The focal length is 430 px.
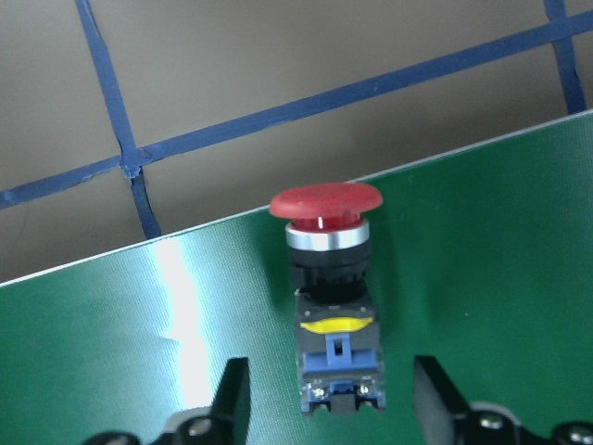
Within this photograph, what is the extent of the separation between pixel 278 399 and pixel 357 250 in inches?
3.07

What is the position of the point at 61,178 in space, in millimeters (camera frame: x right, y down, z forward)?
(-139, -24, 248)

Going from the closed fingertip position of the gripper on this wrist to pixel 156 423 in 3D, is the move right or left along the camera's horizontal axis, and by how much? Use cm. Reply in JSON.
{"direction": "left", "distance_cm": 7.5}

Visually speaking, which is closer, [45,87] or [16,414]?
[16,414]

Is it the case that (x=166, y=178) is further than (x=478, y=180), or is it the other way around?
(x=166, y=178)

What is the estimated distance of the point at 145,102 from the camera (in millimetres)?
240

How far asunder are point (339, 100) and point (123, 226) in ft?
0.468

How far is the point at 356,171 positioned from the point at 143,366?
144 mm

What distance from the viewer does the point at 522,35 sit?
0.225 metres

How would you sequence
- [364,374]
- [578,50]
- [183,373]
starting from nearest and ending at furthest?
[364,374] → [183,373] → [578,50]

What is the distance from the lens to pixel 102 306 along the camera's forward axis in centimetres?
18.3

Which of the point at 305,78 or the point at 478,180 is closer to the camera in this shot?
the point at 478,180

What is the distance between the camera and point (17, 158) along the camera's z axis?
248 millimetres

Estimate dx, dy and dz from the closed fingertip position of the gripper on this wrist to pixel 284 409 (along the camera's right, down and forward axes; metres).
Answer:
(-0.018, 0.020, 0.022)

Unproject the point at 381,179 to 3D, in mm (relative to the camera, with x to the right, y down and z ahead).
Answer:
(31, -16, 169)

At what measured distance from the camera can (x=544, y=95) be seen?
0.227 metres

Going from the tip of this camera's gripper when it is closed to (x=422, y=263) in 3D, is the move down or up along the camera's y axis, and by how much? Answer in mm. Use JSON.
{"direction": "up", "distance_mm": 42}

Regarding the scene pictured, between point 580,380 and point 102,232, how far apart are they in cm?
24.8

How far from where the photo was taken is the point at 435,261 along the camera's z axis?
17.2cm

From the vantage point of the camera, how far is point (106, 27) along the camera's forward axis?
0.778ft

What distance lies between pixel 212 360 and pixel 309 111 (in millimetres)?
137

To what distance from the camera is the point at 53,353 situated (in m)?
0.186

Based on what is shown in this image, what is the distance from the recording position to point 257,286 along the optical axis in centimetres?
17.7

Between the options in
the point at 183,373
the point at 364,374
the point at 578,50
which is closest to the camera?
the point at 364,374

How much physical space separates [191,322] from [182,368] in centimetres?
2.1

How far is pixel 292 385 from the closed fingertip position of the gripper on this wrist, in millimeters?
27

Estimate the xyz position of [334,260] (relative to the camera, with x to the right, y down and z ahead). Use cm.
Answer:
(1.1, 1.4, 14.9)
